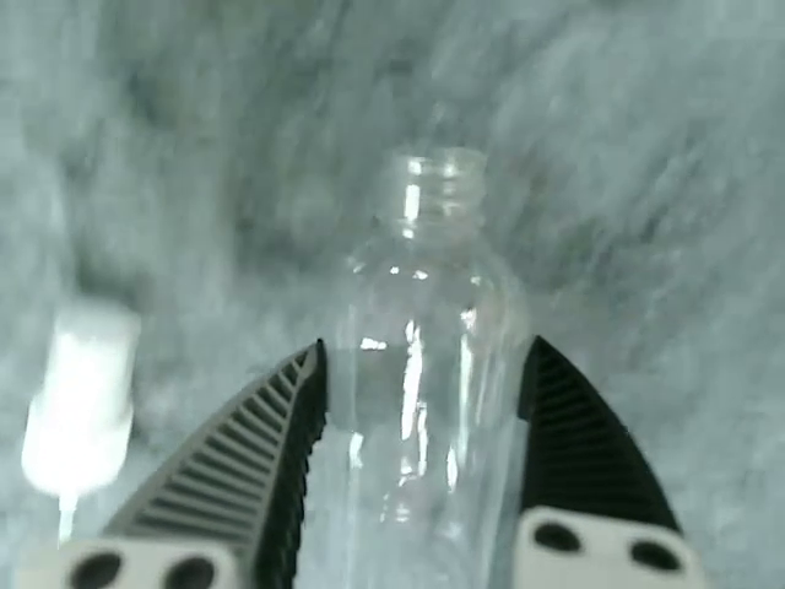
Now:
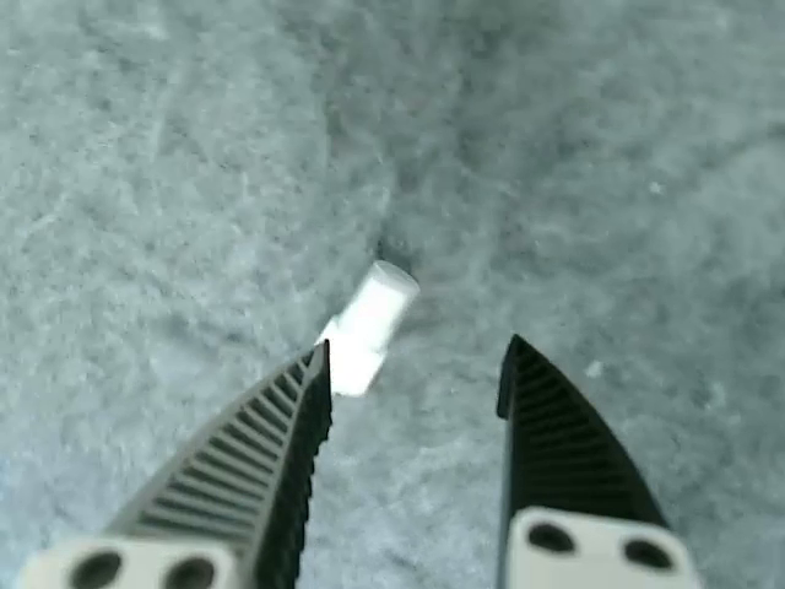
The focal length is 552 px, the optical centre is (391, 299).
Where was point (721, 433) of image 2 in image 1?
hidden
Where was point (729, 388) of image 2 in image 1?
[588, 364]
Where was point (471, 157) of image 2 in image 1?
[156, 125]
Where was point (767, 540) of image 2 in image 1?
hidden
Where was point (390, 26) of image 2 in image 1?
out of view
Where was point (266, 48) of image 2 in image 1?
out of view
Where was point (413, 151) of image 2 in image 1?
[70, 131]
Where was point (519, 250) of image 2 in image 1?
[271, 245]
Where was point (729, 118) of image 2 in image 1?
out of view
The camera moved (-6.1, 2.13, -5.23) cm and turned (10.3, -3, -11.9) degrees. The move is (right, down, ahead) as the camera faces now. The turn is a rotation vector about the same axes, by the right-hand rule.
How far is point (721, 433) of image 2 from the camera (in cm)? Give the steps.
In image 1: hidden, so can't triangulate
Estimated depth: about 18.4 cm
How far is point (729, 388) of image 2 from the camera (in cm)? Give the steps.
In image 1: (588, 364)
Lens distortion: small
Without the rotation = (588, 364) rotated by (-10.3, 3, 11.9) degrees = (601, 516)
Disparity in x = 601 - 729 = -128 px
Pixels from centre = 601 - 391 = 210 px
Depth = (focal length * move right - pixels from centre * move ahead) / disparity = (552 * (-6.1) - 210 * (-5.23)) / (-128) = (-3367.2 - (-1098.3)) / (-128) = -2268.9 / (-128) = 17.7 cm
